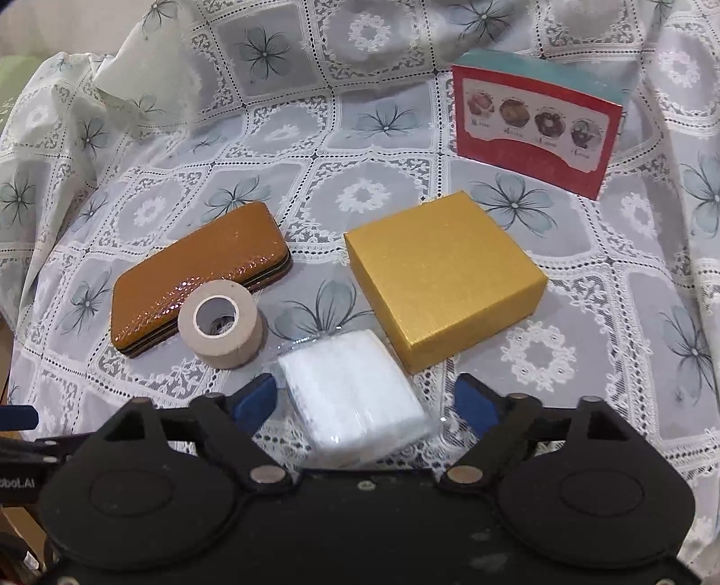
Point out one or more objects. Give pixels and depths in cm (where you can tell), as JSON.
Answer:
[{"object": "beige tape roll", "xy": [221, 331]}, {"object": "gold box", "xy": [443, 277], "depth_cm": 16.6}]

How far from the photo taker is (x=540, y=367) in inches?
6.28

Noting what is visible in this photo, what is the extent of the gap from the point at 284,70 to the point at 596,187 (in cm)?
34.8

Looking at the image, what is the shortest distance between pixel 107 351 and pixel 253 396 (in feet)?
0.62

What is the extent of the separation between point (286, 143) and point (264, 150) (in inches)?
1.03

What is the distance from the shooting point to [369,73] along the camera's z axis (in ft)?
1.01

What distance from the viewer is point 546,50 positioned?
22.2 cm

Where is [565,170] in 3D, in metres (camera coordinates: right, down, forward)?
(0.163, -0.104, 0.230)

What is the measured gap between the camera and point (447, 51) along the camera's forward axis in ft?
0.91

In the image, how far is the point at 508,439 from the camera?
0.07m

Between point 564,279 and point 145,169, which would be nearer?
point 564,279

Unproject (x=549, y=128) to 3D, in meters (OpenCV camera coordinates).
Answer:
(0.140, -0.131, 0.210)

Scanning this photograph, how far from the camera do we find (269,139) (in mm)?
355

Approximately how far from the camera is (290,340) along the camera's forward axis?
191 mm

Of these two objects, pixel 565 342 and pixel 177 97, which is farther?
pixel 177 97

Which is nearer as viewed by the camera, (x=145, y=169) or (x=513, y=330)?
(x=513, y=330)

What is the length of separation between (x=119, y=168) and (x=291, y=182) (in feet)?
1.11

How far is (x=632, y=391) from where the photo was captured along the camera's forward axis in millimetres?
135
